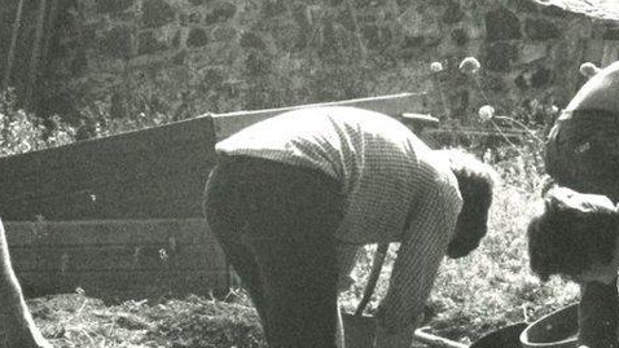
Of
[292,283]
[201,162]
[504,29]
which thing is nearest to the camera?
[292,283]

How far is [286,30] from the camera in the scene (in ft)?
45.0

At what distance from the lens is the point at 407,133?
4.54 metres

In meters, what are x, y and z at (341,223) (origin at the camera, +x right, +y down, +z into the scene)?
(0.09, 0.14, 4.49)

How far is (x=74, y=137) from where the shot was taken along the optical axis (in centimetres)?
1218

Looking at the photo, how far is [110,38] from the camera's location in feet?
46.5

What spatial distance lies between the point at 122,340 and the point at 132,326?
0.33m

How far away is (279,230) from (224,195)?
0.76 ft

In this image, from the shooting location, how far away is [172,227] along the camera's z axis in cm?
822

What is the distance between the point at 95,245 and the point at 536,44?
17.3 feet

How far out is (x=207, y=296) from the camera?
27.0ft

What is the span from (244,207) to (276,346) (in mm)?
382

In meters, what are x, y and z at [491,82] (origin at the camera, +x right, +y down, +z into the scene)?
(1.43, -0.72, 12.78)

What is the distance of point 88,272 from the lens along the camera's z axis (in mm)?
8386

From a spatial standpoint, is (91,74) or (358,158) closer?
(358,158)

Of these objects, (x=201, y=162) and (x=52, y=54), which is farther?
(x=52, y=54)

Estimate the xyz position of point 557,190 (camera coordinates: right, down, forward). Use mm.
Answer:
(723, 49, 4753)

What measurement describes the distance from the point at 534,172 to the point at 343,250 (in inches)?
236

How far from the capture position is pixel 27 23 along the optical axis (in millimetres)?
14335

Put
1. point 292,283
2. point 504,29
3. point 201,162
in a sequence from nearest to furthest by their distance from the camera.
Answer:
point 292,283 < point 201,162 < point 504,29

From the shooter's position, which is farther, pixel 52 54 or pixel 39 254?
pixel 52 54

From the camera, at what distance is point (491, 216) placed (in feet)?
30.9

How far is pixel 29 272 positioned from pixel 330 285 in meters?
4.38
